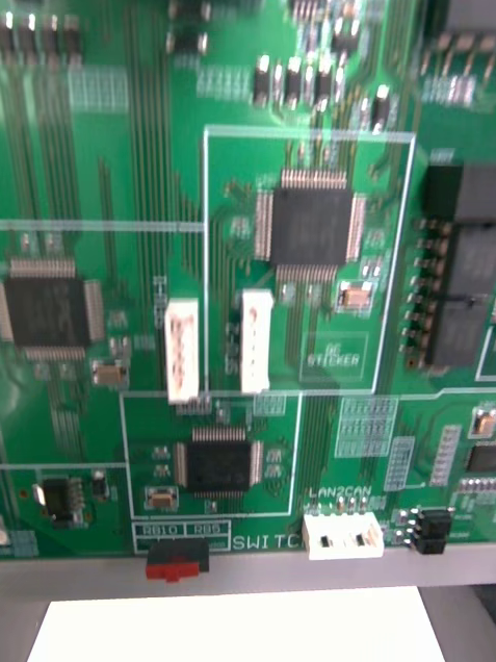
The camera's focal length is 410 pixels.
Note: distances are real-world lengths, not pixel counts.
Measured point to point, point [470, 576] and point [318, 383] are 2 in apart.
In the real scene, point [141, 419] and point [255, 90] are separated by 2 in, point to point.
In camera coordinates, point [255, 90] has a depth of 2 in.
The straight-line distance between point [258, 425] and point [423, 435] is 1 in.
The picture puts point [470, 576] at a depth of 3 in.
